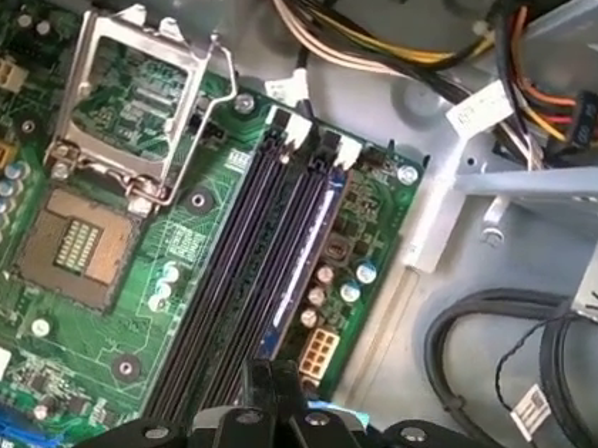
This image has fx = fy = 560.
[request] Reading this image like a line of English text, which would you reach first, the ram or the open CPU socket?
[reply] the open CPU socket
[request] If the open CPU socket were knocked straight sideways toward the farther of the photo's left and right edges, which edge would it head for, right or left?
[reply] right
